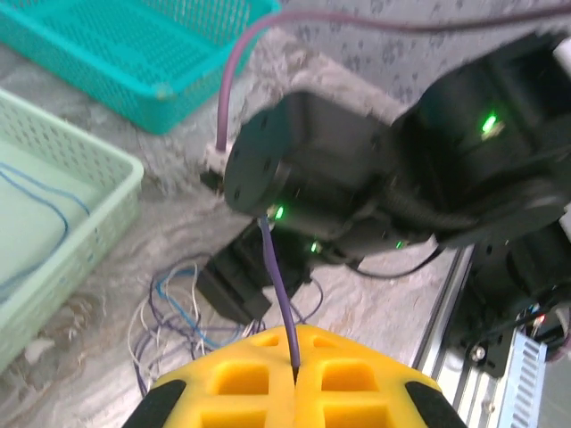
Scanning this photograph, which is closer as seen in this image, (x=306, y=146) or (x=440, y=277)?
(x=306, y=146)

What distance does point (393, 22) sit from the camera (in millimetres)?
586

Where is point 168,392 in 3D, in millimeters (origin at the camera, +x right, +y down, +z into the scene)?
(-21, 31, 60)

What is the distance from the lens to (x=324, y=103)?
16.3 centimetres

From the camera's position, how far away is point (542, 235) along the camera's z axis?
0.32 m

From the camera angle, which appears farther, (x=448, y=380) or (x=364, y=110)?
(x=364, y=110)

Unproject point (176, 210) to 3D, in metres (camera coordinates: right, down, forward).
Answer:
(-0.127, -0.004, 0.392)

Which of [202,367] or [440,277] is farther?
[440,277]

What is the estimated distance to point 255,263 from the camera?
0.26m

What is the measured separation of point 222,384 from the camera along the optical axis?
0.229 feet

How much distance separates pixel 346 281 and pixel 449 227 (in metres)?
0.24

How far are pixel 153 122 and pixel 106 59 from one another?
0.17 meters

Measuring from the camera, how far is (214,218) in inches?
15.69

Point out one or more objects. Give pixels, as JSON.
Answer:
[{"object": "thin purple wire", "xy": [276, 284]}, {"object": "blue wire", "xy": [54, 209]}]

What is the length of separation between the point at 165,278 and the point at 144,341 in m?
0.06

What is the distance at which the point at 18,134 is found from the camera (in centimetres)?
35.9

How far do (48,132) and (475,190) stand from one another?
0.37m

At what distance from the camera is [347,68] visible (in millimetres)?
687
